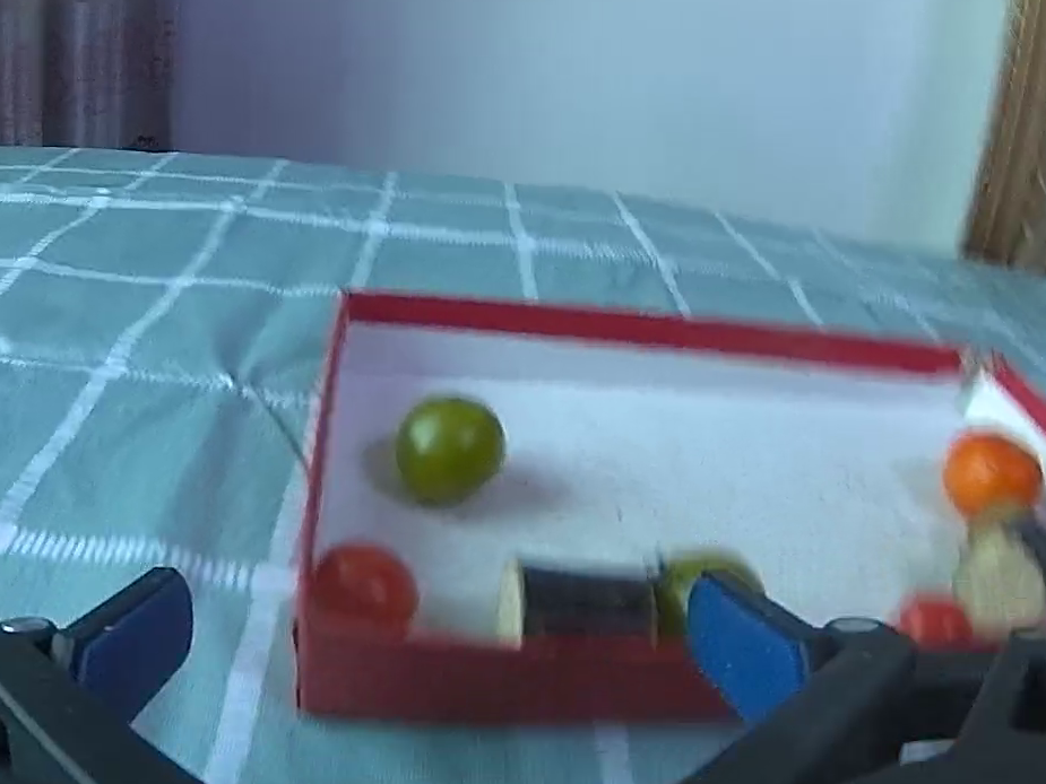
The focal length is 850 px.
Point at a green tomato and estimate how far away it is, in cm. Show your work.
Location: (450, 441)
Opposite edges: (395, 451), (504, 451)
Size in the image = 504 - 395 = 109 px
True size ≈ 3.4 cm
Distance = focal length × true size / size in the image = 850 × 3.4 / 109 = 26.5 cm
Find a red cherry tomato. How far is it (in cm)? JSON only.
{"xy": [362, 584], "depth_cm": 20.0}
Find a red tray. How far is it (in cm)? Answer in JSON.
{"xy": [789, 446], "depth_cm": 32.4}
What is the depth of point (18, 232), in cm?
44.7
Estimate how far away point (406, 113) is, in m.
1.198
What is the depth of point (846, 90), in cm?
101.3
